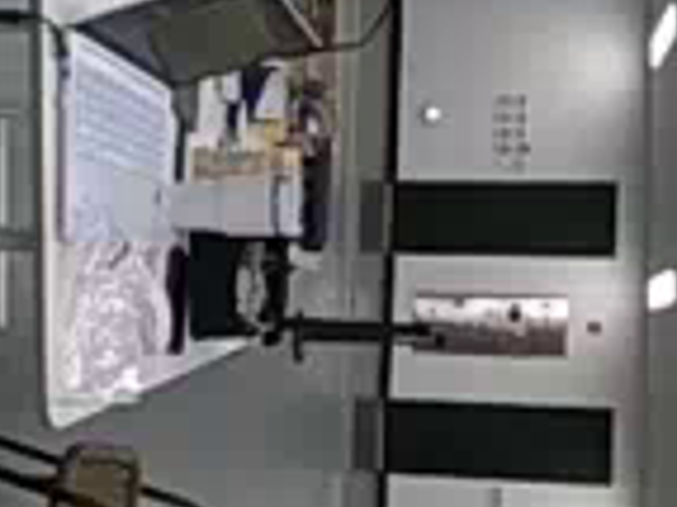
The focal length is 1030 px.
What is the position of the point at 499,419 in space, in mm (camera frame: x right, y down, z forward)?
(1578, 1643, 10206)

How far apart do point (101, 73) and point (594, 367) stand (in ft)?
30.877

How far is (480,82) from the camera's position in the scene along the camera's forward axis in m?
10.572

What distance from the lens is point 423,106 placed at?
34.908ft

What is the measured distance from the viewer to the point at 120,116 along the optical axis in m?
1.288

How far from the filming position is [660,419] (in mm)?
9364

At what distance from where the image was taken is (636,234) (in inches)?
400.82

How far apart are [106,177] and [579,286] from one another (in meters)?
9.379

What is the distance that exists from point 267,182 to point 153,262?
214 millimetres

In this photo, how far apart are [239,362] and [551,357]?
5413mm

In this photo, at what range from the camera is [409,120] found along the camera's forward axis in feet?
34.937

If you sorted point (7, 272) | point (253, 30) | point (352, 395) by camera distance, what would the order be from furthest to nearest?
1. point (352, 395)
2. point (7, 272)
3. point (253, 30)

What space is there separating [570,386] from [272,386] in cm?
471.7

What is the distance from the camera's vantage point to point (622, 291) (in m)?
10.169

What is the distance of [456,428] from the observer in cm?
1025.4

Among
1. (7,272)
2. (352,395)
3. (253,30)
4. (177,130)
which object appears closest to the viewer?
(253,30)

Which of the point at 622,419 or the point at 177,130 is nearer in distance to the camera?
the point at 177,130

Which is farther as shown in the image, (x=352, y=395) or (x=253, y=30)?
(x=352, y=395)

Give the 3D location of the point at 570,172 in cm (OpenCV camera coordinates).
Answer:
(229.7, -79.8, 1036.1)

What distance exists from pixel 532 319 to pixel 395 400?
1584 millimetres

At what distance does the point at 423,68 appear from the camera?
10669mm

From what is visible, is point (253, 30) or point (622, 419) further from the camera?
point (622, 419)

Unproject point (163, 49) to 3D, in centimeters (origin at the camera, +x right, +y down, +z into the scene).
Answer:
(-22.4, -25.9, 130.6)
